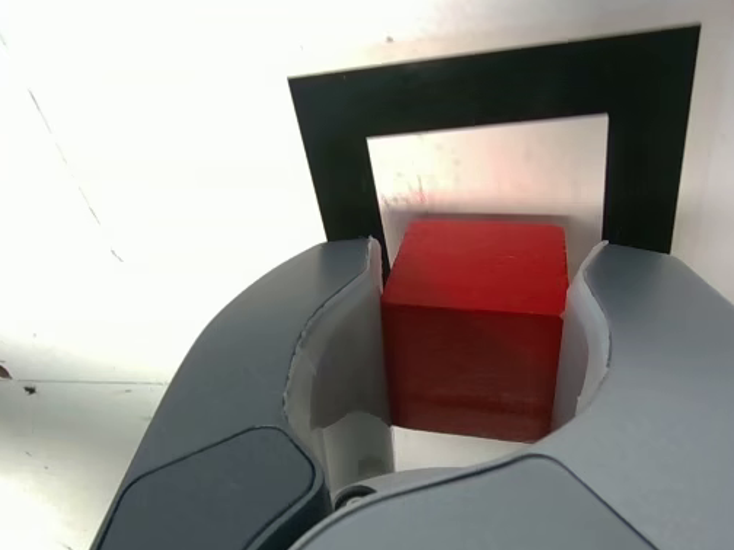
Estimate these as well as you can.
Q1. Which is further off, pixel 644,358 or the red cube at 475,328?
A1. The red cube at 475,328

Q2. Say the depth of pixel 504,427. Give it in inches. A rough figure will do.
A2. 5 inches

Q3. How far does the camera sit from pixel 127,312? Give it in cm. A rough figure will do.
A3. 21 centimetres

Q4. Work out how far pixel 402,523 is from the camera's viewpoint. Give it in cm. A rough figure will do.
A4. 6 centimetres

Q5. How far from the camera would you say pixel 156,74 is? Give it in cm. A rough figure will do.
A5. 16 centimetres

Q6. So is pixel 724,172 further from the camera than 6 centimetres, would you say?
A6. Yes

